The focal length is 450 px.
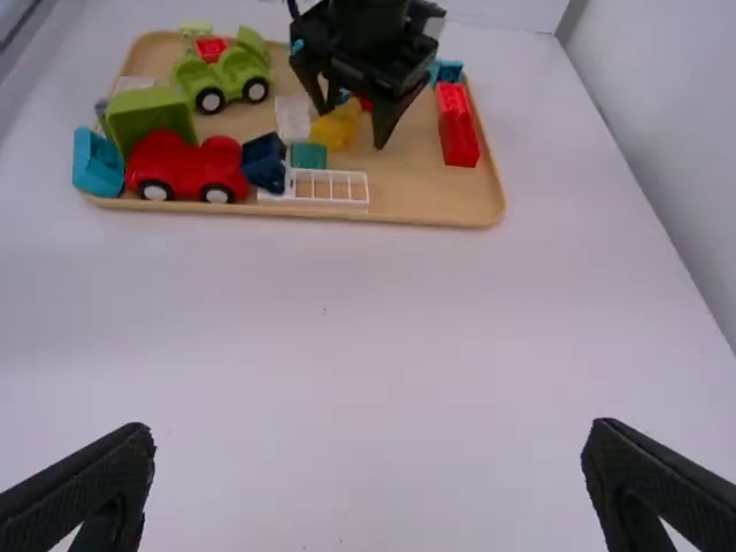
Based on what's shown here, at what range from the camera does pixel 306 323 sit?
0.34 metres

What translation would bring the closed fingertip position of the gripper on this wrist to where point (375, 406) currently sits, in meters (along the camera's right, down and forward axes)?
(0.003, 0.051, 0.215)

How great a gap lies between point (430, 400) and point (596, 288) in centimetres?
19.6

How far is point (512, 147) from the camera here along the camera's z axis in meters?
0.50

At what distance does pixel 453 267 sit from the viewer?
389mm

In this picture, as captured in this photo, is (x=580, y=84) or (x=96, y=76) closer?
(x=96, y=76)

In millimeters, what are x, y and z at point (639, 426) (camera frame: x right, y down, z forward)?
(200, 107, 330)

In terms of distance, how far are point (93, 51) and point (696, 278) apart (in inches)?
26.67

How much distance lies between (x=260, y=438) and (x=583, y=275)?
0.31 metres

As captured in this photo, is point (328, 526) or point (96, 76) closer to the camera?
point (328, 526)

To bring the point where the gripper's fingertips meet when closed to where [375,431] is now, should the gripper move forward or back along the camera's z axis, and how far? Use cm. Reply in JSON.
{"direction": "forward", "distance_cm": 20.5}

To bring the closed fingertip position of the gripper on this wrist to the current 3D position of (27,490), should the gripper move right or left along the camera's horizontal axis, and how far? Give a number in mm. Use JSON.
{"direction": "left", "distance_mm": 50}

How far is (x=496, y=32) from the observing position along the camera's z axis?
65.0 cm

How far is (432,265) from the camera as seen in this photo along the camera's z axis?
387mm

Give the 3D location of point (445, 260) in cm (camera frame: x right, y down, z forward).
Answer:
(6.6, -1.8, 39.1)

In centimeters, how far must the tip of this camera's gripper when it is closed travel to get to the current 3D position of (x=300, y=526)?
20.4

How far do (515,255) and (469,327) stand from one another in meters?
0.09

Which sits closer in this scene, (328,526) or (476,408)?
(328,526)

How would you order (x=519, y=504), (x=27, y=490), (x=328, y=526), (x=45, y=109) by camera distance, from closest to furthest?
(x=27, y=490), (x=328, y=526), (x=519, y=504), (x=45, y=109)

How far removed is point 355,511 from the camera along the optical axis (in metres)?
0.27

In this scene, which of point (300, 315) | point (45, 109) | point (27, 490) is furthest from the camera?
point (45, 109)

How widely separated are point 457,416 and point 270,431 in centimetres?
12.7

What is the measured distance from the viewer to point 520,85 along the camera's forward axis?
57.6cm

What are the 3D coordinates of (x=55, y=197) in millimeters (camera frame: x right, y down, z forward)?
(-260, -70, 369)

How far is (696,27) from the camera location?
460 mm

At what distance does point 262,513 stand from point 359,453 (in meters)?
0.07

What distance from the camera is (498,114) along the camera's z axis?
0.53 m
